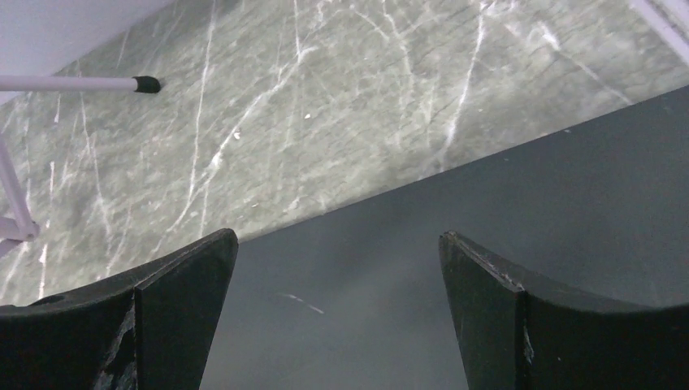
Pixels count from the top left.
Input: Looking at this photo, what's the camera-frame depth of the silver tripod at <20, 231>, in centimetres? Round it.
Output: 34 centimetres
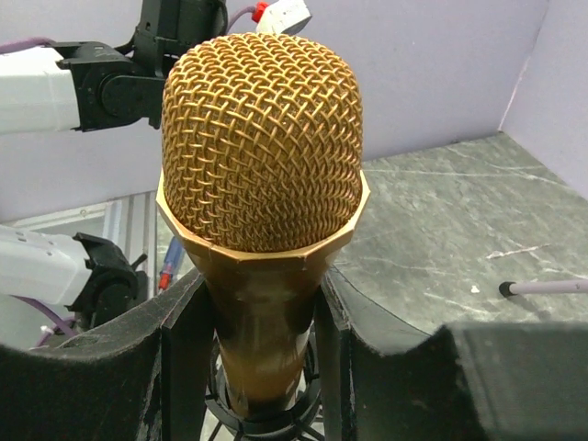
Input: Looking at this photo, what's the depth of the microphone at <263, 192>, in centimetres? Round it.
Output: 8 centimetres
